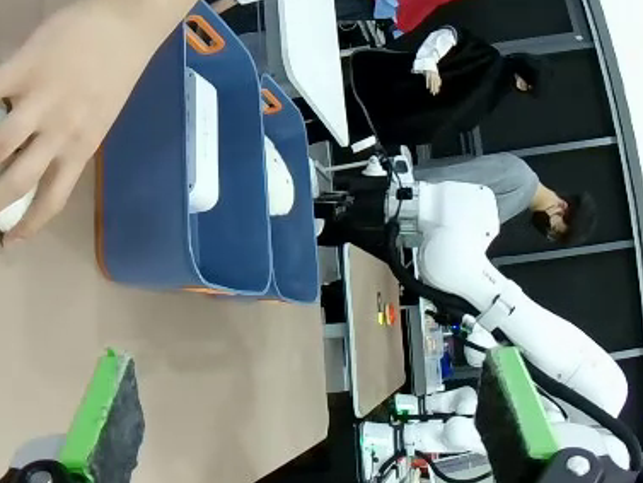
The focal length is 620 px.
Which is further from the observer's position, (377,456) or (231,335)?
(377,456)

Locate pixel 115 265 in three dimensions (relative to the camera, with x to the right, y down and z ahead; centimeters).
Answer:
(-17.6, 2.2, 51.0)

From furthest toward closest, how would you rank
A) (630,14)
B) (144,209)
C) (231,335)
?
(630,14), (231,335), (144,209)

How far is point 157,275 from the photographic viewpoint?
50.3 cm

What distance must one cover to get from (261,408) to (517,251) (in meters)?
4.303

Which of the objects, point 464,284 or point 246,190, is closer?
point 246,190

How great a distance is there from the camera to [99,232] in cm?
51.7

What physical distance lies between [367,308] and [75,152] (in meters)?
2.096

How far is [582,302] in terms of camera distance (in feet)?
15.225

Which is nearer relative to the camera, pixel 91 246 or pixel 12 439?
pixel 12 439

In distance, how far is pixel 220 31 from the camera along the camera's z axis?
63.1cm

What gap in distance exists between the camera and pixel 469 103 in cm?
289.7

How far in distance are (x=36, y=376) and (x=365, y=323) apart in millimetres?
1973

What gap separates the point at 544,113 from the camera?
15.817 feet

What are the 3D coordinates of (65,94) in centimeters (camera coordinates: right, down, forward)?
(-15.7, -8.9, 34.9)

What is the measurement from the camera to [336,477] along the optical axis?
2.097 m

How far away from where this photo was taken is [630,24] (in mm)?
4440

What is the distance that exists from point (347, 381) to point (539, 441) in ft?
6.996

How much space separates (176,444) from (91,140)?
354mm

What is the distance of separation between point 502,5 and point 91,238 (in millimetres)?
5227

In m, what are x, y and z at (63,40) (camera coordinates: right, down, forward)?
(-0.158, -0.123, 0.343)

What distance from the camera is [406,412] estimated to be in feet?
8.807

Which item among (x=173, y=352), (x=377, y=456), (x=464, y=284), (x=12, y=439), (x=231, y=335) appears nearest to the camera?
(x=12, y=439)
